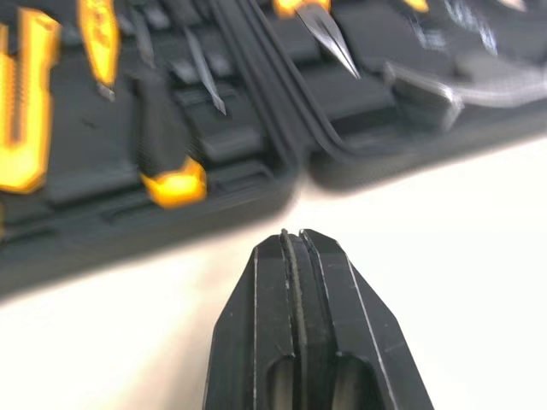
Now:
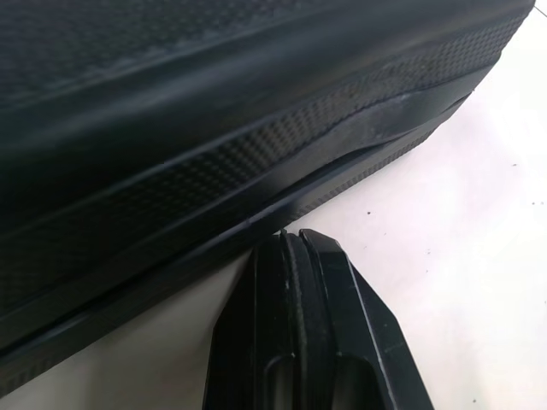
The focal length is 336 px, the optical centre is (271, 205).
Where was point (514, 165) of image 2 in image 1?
out of view
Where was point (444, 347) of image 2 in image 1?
[504, 344]
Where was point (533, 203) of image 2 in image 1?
out of view
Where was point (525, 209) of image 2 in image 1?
out of view
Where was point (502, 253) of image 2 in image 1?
out of view
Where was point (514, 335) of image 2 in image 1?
out of view
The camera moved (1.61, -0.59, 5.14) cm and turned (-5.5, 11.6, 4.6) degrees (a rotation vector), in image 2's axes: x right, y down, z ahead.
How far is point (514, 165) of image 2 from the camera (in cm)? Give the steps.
Same point in image 1: out of view, so can't triangulate
Depth: about 12.2 cm
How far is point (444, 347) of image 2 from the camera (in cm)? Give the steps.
Same point in image 1: (504, 344)
Lens distortion: too large to triangulate
Depth: about 9.0 cm
